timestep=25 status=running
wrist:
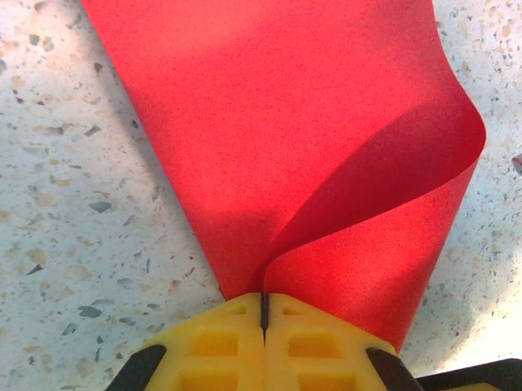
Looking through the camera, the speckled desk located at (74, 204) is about 73mm away.
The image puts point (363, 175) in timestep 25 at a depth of 101mm.
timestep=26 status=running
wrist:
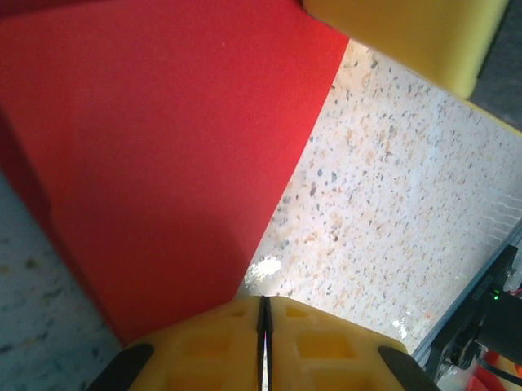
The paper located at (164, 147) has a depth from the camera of 61mm.
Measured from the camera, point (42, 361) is 60mm away.
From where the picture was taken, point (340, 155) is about 100mm away.
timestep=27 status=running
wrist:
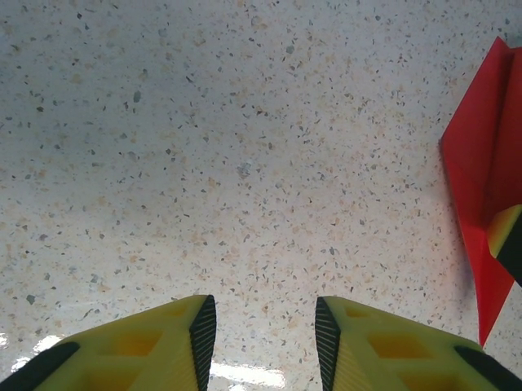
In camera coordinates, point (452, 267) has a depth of 224mm.
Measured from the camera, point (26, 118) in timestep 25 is 67mm away.
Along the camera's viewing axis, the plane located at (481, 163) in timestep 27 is 225mm out.
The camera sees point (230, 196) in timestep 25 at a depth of 85mm.
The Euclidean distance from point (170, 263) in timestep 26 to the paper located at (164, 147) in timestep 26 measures 26mm.
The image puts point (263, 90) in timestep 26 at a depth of 72mm.
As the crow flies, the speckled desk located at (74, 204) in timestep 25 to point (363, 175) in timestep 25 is 81mm.
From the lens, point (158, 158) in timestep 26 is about 61mm away.
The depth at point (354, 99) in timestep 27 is 189mm.
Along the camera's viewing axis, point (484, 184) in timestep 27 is 227mm out.
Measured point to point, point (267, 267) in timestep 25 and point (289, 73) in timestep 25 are 55mm apart.
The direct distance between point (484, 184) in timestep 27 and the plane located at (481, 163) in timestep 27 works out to 16mm.
